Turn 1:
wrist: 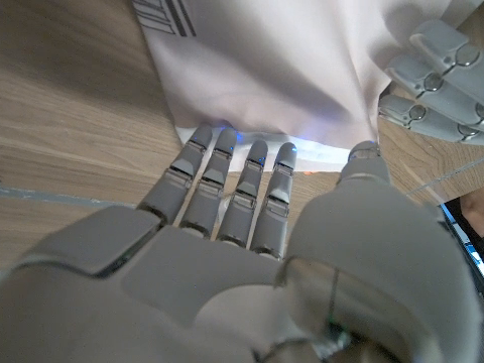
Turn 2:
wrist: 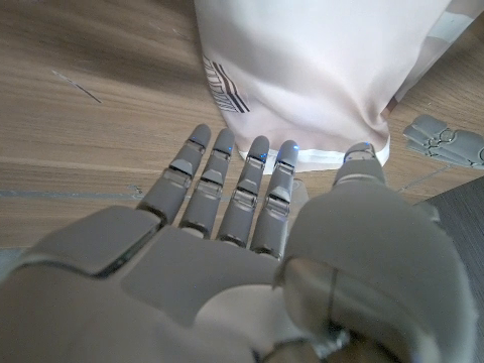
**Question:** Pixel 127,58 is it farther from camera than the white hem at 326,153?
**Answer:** no

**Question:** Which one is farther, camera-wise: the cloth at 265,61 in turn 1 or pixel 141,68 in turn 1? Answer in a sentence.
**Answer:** Comparing how far the cloth at 265,61 in turn 1 and pixel 141,68 in turn 1 are from the camera, the farther is pixel 141,68 in turn 1.

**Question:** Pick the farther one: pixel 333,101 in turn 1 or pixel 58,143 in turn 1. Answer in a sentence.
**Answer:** Of pixel 333,101 in turn 1 and pixel 58,143 in turn 1, the one farther from the camera is pixel 58,143 in turn 1.

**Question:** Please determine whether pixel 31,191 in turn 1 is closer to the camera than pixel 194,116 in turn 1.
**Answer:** no

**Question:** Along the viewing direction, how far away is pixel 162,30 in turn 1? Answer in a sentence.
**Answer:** From where the picture was taken, pixel 162,30 in turn 1 is about 127 mm away.

